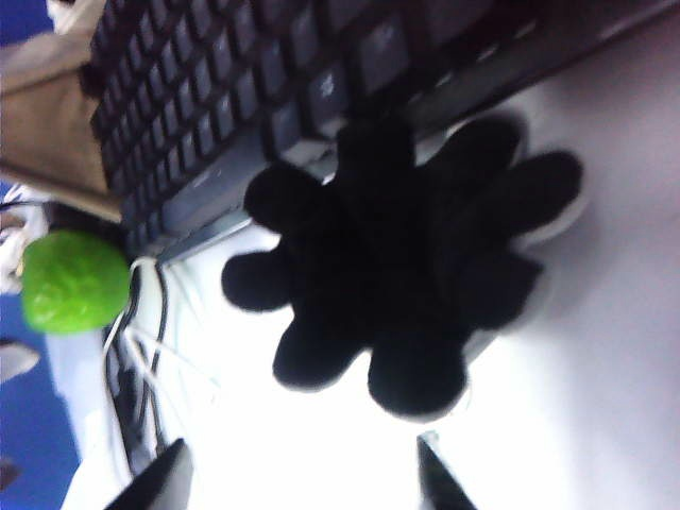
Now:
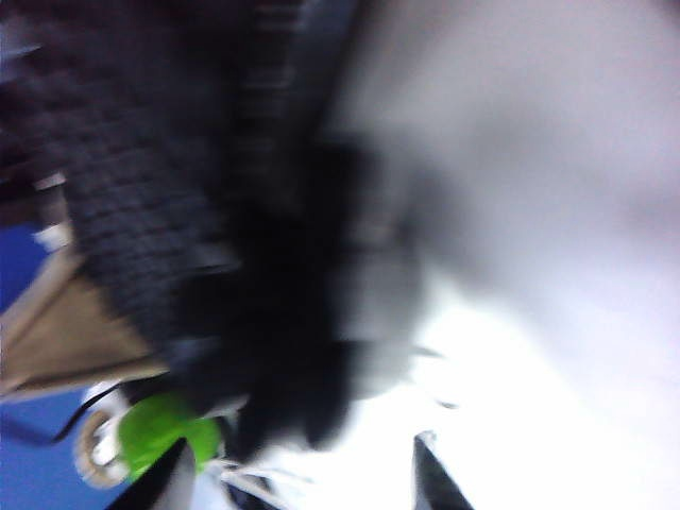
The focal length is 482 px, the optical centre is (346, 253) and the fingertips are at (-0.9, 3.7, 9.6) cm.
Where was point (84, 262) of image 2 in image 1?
[90, 62]
